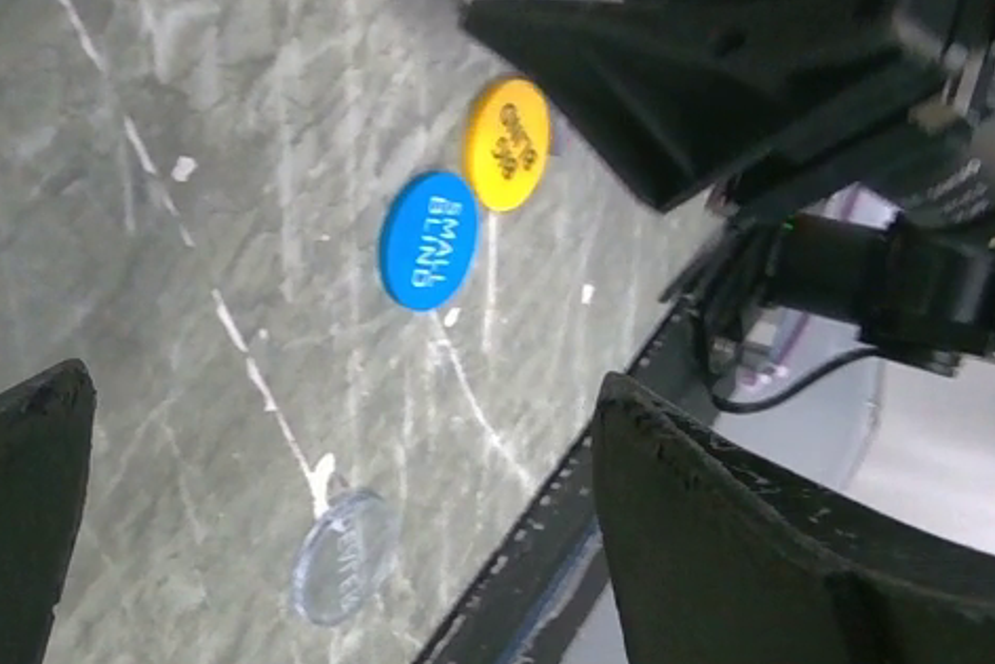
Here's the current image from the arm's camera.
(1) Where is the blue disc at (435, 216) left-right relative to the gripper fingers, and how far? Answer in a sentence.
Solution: Centering the tool tip on the blue disc at (435, 216) calls for a sideways translation of 2.4 cm right.
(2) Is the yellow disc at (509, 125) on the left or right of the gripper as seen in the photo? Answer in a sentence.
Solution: To reach the yellow disc at (509, 125), the hand has to go right.
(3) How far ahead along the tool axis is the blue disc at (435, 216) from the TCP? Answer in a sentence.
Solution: Along where the gripper points, the separation between its tips and the blue disc at (435, 216) is 14.0 cm.
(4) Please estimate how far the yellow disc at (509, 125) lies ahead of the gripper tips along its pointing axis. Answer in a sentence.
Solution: The yellow disc at (509, 125) lies ahead of the gripper tips, along the gripper axis, by 18.1 cm.
